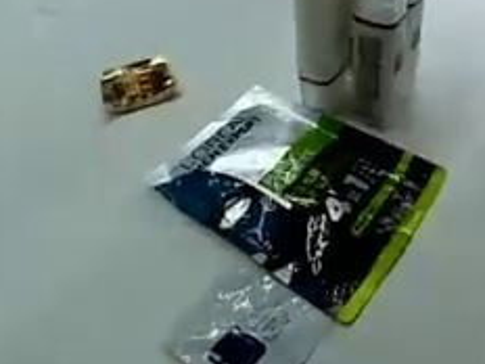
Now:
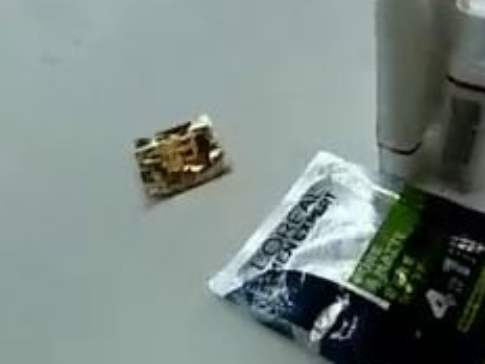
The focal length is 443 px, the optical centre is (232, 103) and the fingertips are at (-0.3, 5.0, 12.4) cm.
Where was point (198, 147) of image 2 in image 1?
[154, 78]
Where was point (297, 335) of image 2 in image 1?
[209, 223]
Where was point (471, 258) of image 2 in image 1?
[371, 178]
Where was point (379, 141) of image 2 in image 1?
[299, 75]
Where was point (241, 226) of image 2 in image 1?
[179, 138]
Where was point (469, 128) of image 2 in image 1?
[374, 64]
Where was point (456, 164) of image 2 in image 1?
[368, 100]
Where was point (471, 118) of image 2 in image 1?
[375, 53]
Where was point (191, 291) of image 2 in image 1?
[128, 186]
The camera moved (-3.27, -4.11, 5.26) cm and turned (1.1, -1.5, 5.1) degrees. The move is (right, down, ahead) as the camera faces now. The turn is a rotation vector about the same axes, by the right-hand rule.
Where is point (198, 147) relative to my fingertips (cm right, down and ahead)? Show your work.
In image 1: (154, 78)
Lens distortion: small
With the camera's turn undone = (154, 78) rotated by (-1.1, 1.5, -5.1) degrees = (164, 93)
Disparity in y = 93 - 147 = -54 px
Pixels from centre = 93 - 103 = -10 px
Depth = (focal length * move down - pixels from centre * move ahead) / disparity = (443 * (-4.11) - (-10) * 5.26) / (-54) = (-1820.73 - (-52.6)) / (-54) = -1768.13 / (-54) = 32.7 cm
Right of the camera = (x - centre x) * depth / focal length = (198 - 232) * 32.7 / 443 = -2.5 cm
Down from the camera = (y - centre y) * depth / focal length = (147 - 103) * 32.7 / 443 = 3.2 cm
From the fingertips = (right, down, depth) - fingertips = (-2.5, 3.2, 32.7) - (-0.3, 5.0, 12.4) = (-2.2, -1.8, 20.3) cm
If I closed now, would that point be between the fingertips? no
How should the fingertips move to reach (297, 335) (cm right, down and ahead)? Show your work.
In image 1: (209, 223)
Lens distortion: too large to triangulate
Estimated depth ≈ 20.0 cm
Right of the camera ≈ 3.3 cm
Down from the camera ≈ 11.7 cm
From the fingertips = (right, down, depth) - fingertips = (3.3, 11.7, 20.0) - (-0.3, 5.0, 12.4) = (3.6, 6.7, 7.6) cm
If I closed now, would that point be between the fingertips? no
